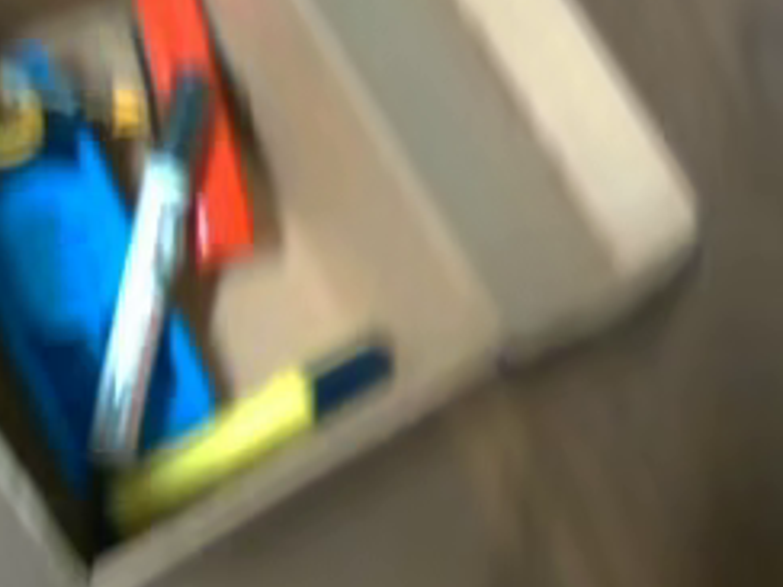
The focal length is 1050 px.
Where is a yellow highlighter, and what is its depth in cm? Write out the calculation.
Location: (306, 392)
Opposite edges: (113, 514), (382, 346)
Size in the image = √((382 − 113)² + (514 − 346)²) = 317 px
Real size ≈ 10.9 cm
Distance from the camera = focal length × real size ÷ size in the image = 1050 × 10.9 ÷ 317 = 36.1 cm
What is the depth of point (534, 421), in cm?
41.7
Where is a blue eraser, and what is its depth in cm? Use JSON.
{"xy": [43, 216], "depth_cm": 34.6}
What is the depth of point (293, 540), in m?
0.38
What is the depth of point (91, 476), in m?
0.34
